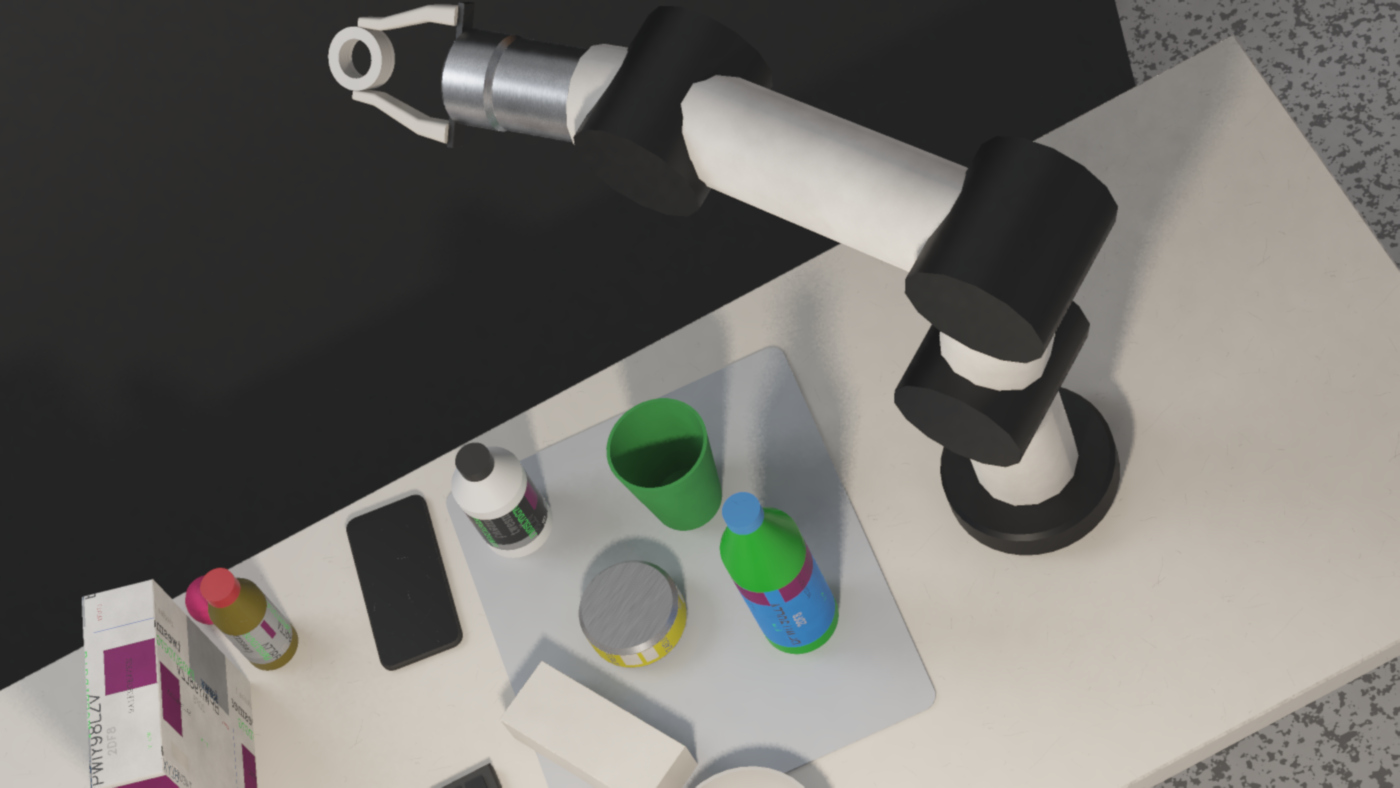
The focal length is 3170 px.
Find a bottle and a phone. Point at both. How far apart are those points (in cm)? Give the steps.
Bottle: at (777, 575), depth ≈ 244.4 cm
Phone: at (404, 582), depth ≈ 268.5 cm
Difference in the image plane ≈ 31.1 cm
Depth difference = 268.5 − 244.4 = 24.1 cm
Distance = √(difference in the image plane² + depth difference²) = √(31.1² + 24.1²) = 39.3 cm
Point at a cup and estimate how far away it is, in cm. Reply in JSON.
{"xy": [666, 462], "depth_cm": 265.8}
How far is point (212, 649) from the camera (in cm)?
261.1
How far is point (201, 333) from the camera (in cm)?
305.7
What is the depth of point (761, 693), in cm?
255.8
